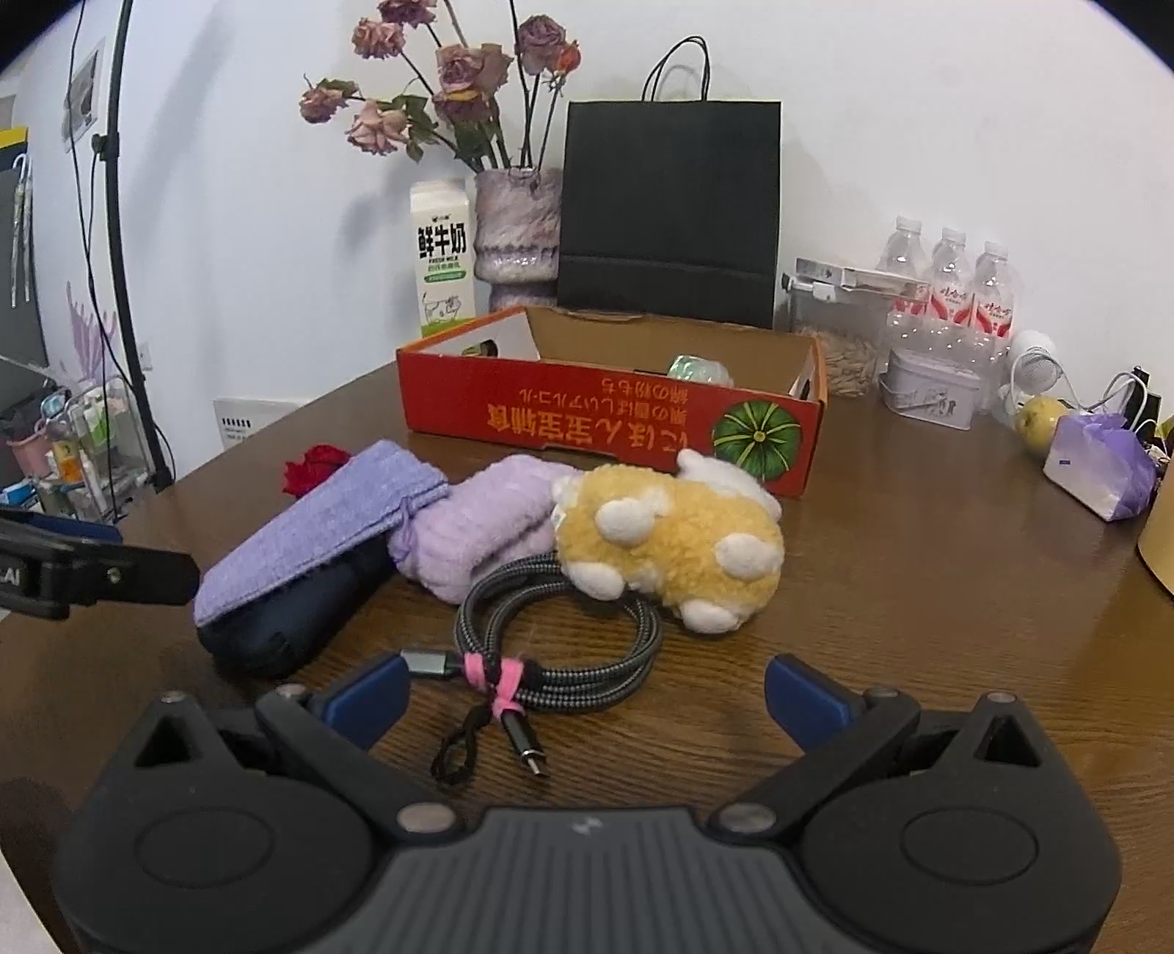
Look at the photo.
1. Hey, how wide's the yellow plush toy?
10.2 cm
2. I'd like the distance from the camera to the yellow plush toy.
21.7 cm
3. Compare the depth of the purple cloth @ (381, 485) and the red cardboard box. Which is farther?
the red cardboard box
